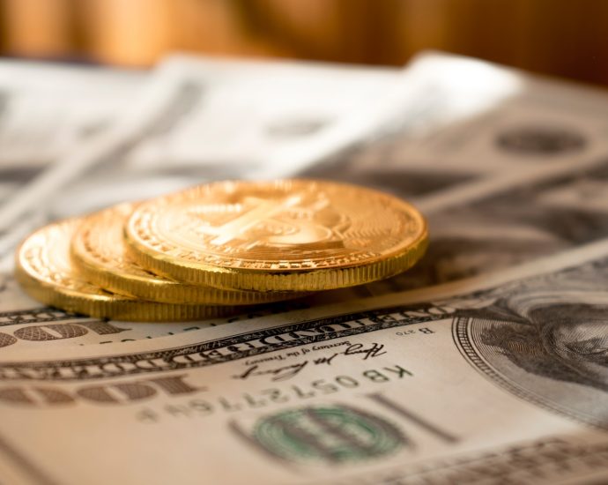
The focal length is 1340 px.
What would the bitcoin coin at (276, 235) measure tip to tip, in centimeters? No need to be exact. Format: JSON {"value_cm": 4}
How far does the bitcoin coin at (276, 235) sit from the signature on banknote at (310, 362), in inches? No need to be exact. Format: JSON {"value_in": 1}
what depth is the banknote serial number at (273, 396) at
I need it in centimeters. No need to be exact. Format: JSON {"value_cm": 16}
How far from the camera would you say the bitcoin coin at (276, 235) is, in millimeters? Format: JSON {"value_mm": 184}
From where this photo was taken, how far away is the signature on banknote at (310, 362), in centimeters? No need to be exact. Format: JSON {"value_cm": 17}
